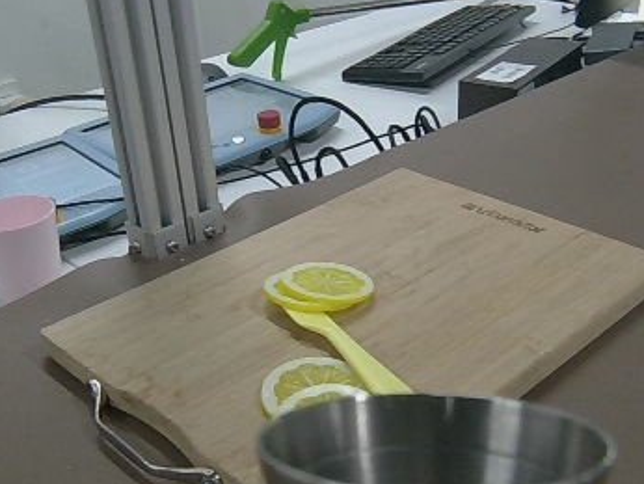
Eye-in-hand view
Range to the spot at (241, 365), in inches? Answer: around 19 inches
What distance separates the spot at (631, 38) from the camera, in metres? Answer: around 1.26 metres
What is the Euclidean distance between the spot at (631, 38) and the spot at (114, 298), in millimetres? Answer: around 971 millimetres
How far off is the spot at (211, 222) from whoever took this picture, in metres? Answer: around 0.64 metres
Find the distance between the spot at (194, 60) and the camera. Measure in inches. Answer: around 23 inches
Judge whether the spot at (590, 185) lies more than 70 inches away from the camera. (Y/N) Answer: N
